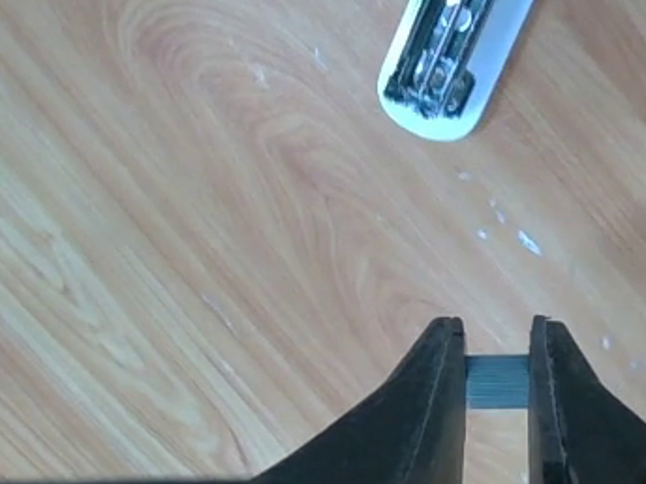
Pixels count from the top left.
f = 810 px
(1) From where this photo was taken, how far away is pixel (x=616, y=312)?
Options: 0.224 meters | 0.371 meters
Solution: 0.224 meters
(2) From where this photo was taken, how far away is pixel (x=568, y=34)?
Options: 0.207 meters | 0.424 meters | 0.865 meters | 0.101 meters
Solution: 0.207 meters
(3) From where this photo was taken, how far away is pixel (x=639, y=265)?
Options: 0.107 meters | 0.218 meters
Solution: 0.218 meters
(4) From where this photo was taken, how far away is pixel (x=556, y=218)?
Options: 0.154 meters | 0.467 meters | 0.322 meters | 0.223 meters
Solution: 0.223 meters
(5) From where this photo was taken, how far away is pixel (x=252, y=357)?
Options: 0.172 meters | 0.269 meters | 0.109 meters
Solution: 0.269 meters
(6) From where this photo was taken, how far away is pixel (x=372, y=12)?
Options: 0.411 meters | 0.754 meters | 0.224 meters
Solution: 0.224 meters
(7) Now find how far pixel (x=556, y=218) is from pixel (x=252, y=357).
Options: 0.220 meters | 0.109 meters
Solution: 0.109 meters
